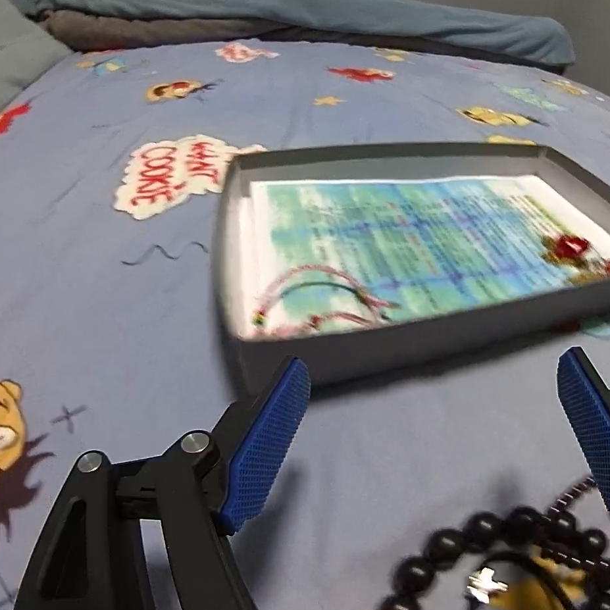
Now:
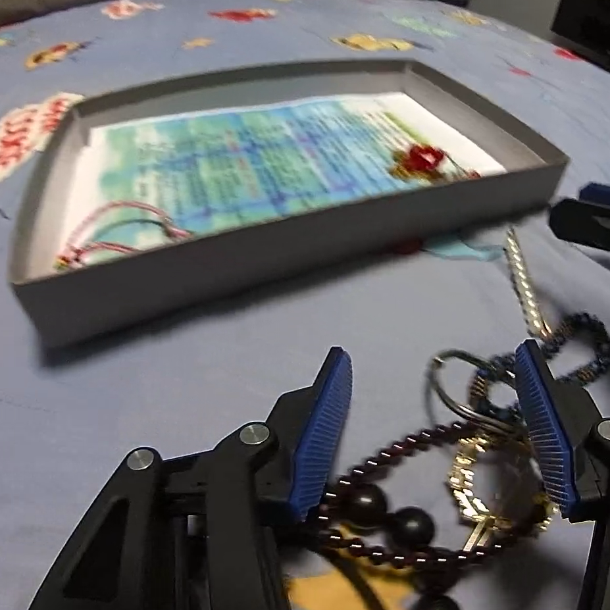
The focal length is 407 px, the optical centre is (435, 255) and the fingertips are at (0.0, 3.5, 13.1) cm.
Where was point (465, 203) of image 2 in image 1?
out of view
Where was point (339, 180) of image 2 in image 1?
[503, 263]
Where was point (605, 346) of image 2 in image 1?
out of view
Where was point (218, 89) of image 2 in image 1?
[374, 160]
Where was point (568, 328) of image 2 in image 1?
out of view
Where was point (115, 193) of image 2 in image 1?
[293, 252]
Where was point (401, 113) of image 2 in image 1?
[539, 197]
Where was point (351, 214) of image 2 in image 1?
[532, 304]
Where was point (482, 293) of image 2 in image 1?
out of view
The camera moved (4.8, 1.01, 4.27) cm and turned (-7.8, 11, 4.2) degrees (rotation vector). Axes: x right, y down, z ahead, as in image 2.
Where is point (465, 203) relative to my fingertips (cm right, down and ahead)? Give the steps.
In image 1: out of view, so can't triangulate
Depth ~ 20.2 cm
Right of the camera = (x - centre x) * depth / focal length = (465 - 435) * 20.2 / 407 = 1.5 cm
Down from the camera = (y - centre y) * depth / focal length = (203 - 255) * 20.2 / 407 = -2.6 cm
From the fingertips = (right, down, depth) - fingertips = (1.5, -2.6, 20.2) - (0.0, 3.5, 13.1) = (1.5, -6.1, 7.1) cm
Between the fingers? no
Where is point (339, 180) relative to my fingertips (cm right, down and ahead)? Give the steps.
In image 1: (503, 263)
Lens distortion: small
With the camera's turn undone = (503, 263) rotated by (7.8, -11, -4.2) degrees = (423, 205)
Disparity in x = 423 - 339 = 84 px
Pixels from centre = 423 - 435 = -12 px
Depth = (focal length * move right - pixels from centre * move ahead) / disparity = (407 * 4.8 - (-12) * 4.27) / 84 = (1953.6 - (-51.24)) / 84 = 2004.84 / 84 = 23.9 cm
Right of the camera ~ -5.8 cm
Down from the camera ~ -4.5 cm
From the fingertips = (right, down, depth) - fingertips = (-5.8, -4.5, 23.9) - (0.0, 3.5, 13.1) = (-5.8, -8.0, 10.8) cm
Between the fingers? no
